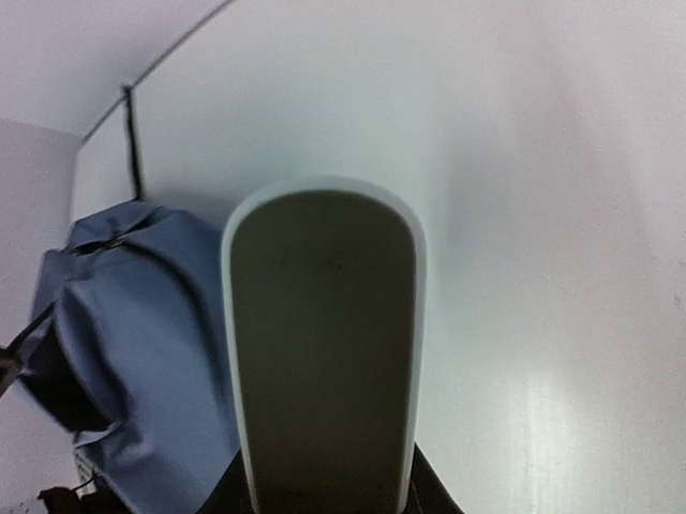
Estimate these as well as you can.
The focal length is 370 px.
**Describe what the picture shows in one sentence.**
A dark, rounded part with a pale rim sticks up in front of a plain whitish surface, with a blue fabric item with black straps on the left.

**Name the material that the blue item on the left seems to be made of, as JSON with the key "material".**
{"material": "fabric"}

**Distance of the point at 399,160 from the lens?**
25.9 cm

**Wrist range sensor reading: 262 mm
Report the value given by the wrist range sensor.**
262 mm

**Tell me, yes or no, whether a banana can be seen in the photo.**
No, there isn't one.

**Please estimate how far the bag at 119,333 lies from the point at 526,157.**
32.2 cm

